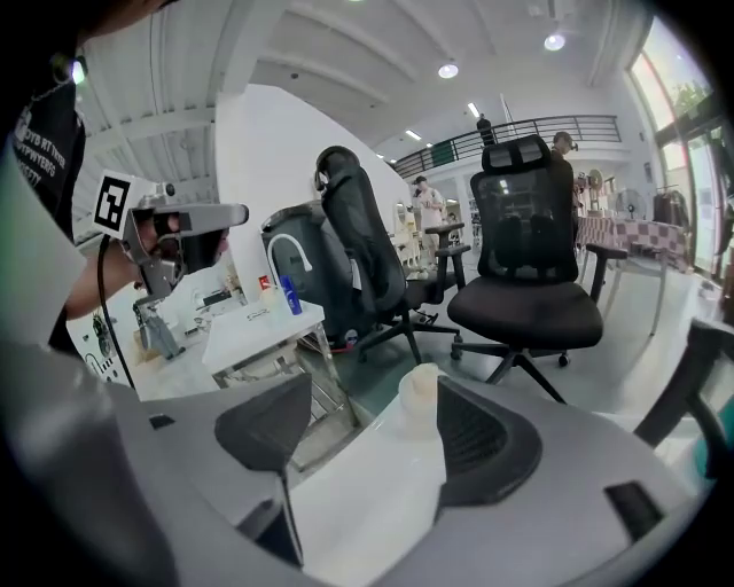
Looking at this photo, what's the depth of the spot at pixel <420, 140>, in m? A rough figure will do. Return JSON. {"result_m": 4.65}
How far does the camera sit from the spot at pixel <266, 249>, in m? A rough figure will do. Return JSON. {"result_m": 1.23}
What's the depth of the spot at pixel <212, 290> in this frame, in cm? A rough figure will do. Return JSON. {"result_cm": 191}
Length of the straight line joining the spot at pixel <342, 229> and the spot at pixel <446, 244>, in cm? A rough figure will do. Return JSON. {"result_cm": 51}
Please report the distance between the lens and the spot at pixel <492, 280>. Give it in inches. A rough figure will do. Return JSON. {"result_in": 29}
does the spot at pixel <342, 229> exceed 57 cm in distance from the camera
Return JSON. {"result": true}
